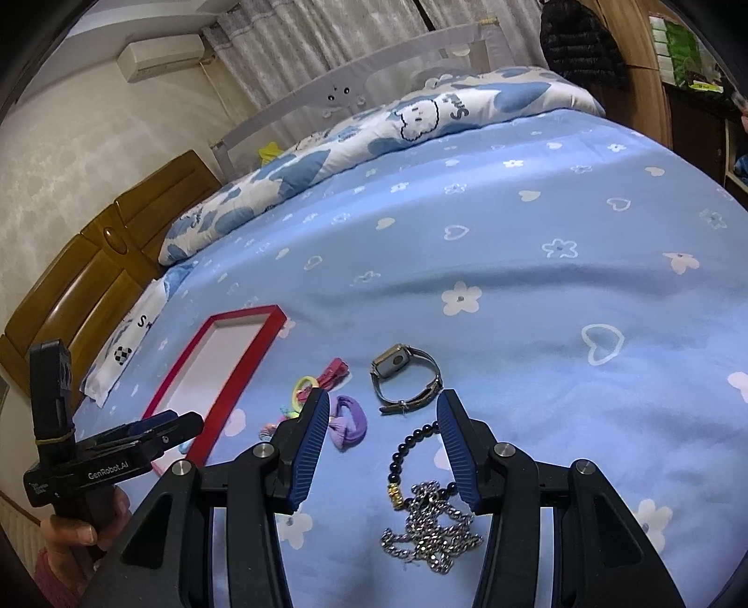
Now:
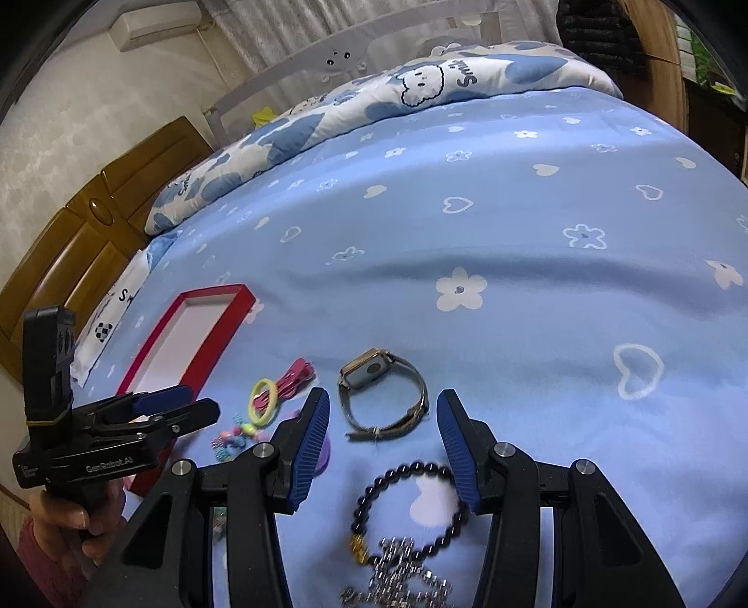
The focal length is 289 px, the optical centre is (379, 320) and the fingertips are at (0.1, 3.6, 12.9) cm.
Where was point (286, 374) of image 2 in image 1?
[325, 371]
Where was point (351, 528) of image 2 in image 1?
[388, 479]
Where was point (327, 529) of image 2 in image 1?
[367, 484]
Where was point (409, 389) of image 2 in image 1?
[426, 373]
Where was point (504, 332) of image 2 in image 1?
[496, 326]
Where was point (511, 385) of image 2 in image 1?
[503, 362]
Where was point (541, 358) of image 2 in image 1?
[524, 342]
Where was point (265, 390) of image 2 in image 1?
[307, 385]
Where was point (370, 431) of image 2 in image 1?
[399, 404]
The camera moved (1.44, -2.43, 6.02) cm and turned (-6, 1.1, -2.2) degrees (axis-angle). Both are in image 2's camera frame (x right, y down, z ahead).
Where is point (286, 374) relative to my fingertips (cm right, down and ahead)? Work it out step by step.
In image 1: (325, 371)
Lens distortion: small
With the camera's turn undone = (325, 371) rotated by (6, -1.1, 2.2) degrees = (319, 338)
Disparity in y = 338 − 374 = -36 px
Pixels from centre = 338 − 320 = 18 px
Depth = (focal length × move down − pixels from centre × move ahead) / disparity = (289 × (-2.43) − 18 × 6.02) / (-36) = (-702.27 − 108.36) / (-36) = -810.63 / (-36) = 22.5 cm
Right of the camera ≈ -7.6 cm
Down from the camera ≈ 4.4 cm
From the fingertips = (right, down, depth) − fingertips = (-7.6, 4.4, 22.5) − (0.1, 3.6, 12.9) = (-7.7, 0.8, 9.6) cm
Between the fingers? no
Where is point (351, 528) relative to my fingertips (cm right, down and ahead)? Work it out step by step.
In image 1: (388, 479)
Lens distortion: too large to triangulate
Depth by eye ≈ 13.0 cm
Right of the camera ≈ -1.6 cm
Down from the camera ≈ 11.6 cm
From the fingertips = (right, down, depth) − fingertips = (-1.6, 11.6, 13.0) − (0.1, 3.6, 12.9) = (-1.7, 8.0, 0.1) cm
Between the fingers? no
